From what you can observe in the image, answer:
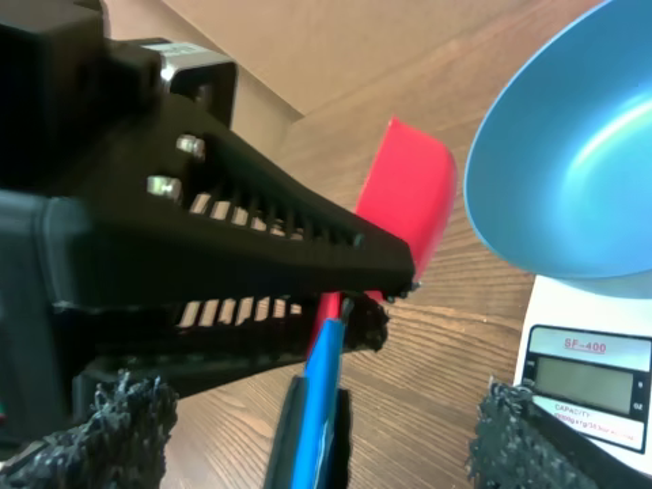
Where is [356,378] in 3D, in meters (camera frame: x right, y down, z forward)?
(0.029, 0.125, 0.412)

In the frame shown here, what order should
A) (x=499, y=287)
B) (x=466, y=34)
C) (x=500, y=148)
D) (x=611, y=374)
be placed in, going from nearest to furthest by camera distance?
(x=611, y=374) < (x=500, y=148) < (x=499, y=287) < (x=466, y=34)

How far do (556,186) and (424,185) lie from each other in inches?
7.70

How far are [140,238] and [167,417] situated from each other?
4.1cm

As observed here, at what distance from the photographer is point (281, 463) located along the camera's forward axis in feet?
0.233

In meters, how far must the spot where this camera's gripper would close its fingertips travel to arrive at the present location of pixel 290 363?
0.019

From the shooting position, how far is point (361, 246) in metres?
0.109

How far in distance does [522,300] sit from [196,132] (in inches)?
10.88

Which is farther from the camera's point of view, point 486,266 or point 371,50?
point 371,50

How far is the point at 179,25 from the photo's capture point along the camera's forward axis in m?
0.779

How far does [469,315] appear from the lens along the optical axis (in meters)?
0.343

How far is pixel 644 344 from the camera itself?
220 millimetres

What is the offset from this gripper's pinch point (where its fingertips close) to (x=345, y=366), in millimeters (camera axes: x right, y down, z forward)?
(19, 85, 338)

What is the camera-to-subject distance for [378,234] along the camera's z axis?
0.114 metres

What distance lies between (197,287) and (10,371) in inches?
1.66

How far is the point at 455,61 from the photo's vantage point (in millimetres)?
546

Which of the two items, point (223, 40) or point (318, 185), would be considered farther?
point (223, 40)

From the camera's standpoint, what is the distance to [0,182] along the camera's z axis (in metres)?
0.074

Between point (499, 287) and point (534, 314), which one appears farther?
point (499, 287)

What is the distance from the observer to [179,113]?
0.108 m

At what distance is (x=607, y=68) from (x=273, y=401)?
44.3cm

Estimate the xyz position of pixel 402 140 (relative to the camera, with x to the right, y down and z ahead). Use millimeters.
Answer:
(23, -31, 133)

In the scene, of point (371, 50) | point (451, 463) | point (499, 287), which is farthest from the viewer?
point (371, 50)

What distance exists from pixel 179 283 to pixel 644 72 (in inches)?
11.35

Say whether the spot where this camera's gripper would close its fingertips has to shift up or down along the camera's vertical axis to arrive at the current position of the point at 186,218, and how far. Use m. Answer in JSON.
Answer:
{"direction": "up", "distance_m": 0.039}

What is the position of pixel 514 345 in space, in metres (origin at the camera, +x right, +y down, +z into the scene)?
(0.130, 0.070, 0.301)

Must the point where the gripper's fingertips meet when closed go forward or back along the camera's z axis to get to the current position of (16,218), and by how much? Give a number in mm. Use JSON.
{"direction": "back", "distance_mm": 26}
